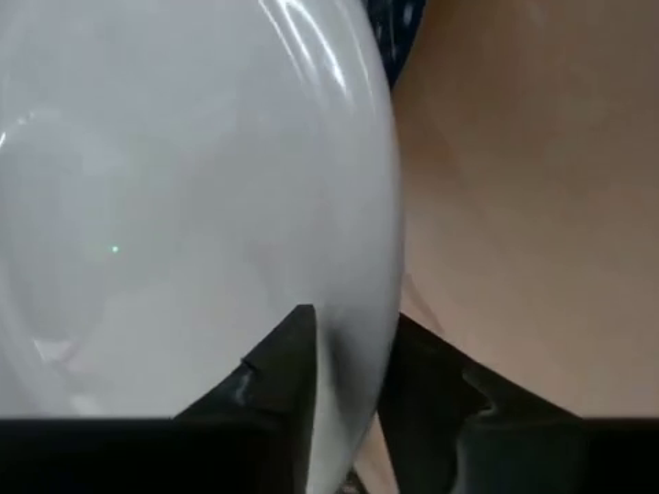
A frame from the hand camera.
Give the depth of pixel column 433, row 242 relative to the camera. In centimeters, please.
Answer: 19.6 centimeters
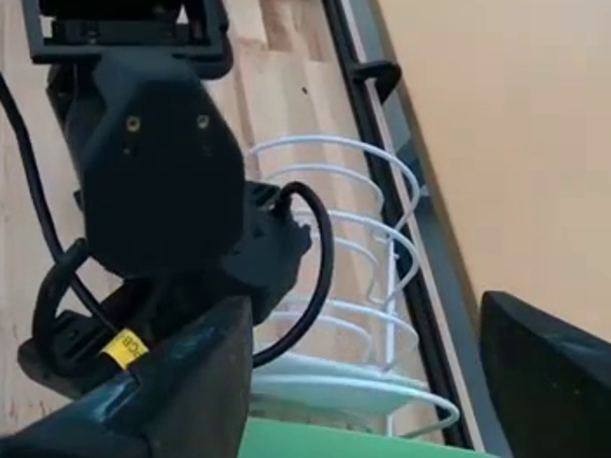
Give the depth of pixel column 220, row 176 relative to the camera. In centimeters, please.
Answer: 21.3 centimeters
